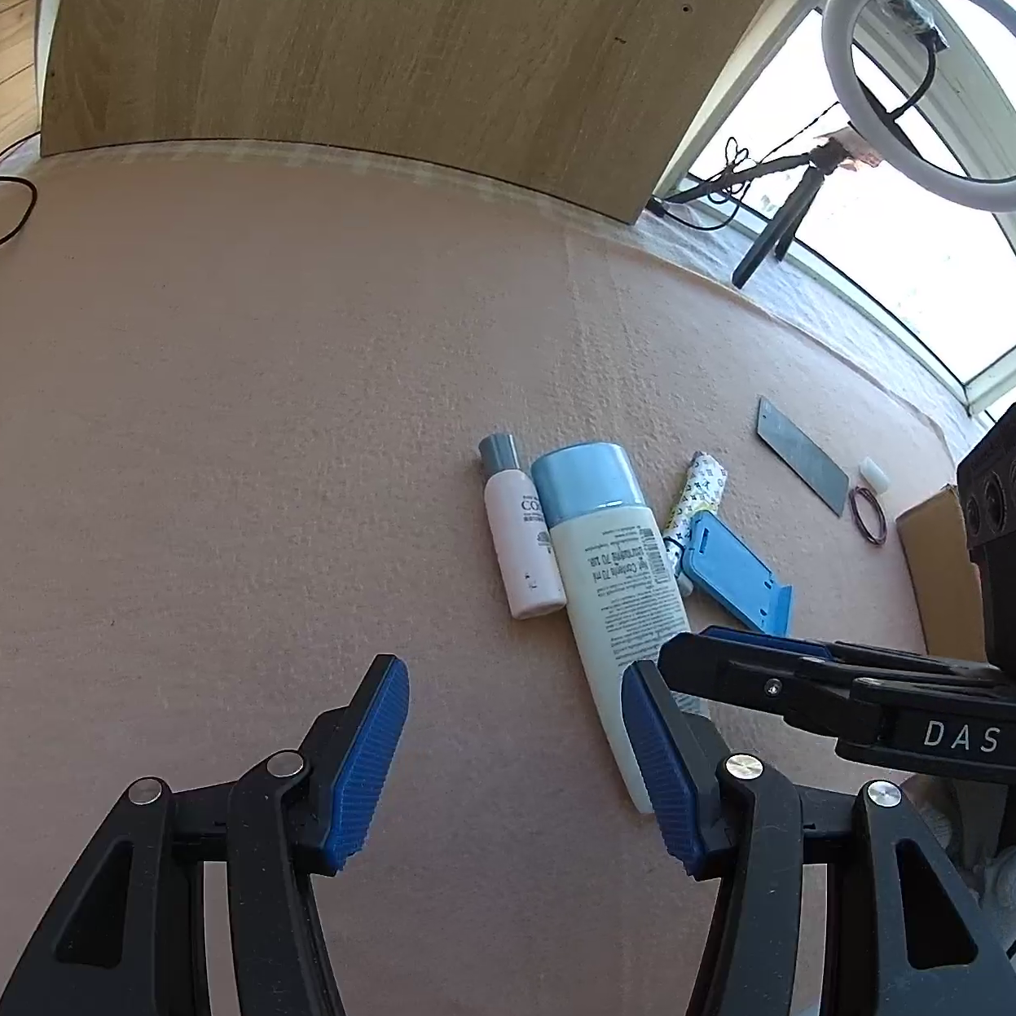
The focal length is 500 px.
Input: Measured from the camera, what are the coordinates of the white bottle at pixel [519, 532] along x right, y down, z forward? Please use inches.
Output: [0.1, 0.0, 7.0]
